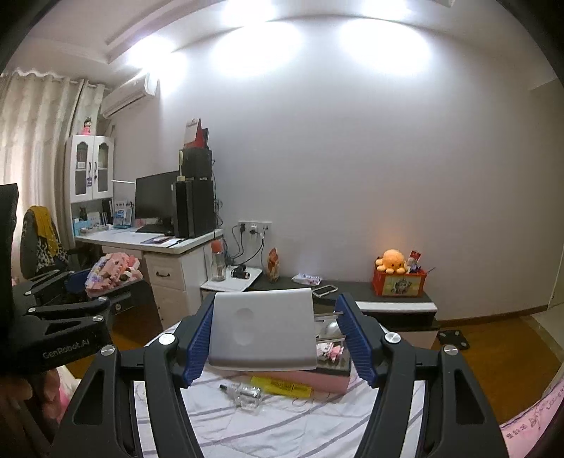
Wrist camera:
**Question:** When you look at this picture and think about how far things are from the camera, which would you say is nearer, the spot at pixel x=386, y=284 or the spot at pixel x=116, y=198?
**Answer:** The spot at pixel x=386, y=284

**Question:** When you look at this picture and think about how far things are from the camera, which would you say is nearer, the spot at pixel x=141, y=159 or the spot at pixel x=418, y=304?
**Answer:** The spot at pixel x=418, y=304

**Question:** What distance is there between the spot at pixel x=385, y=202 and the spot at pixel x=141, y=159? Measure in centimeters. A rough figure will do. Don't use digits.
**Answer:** Two hundred six centimetres

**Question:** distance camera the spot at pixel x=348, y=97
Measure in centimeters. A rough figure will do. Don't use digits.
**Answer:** One hundred fourteen centimetres

